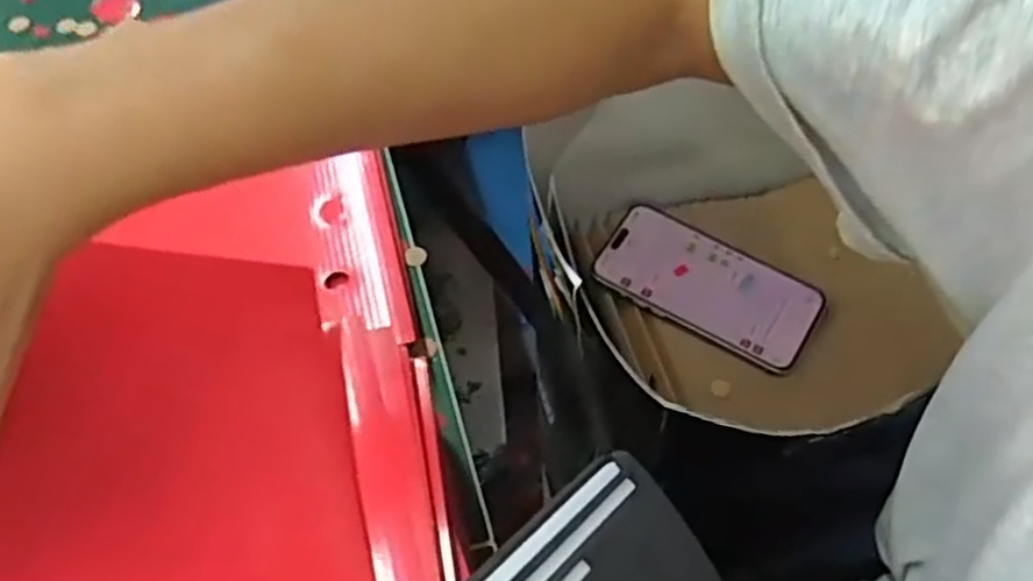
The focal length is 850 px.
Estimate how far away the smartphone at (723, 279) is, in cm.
60.7
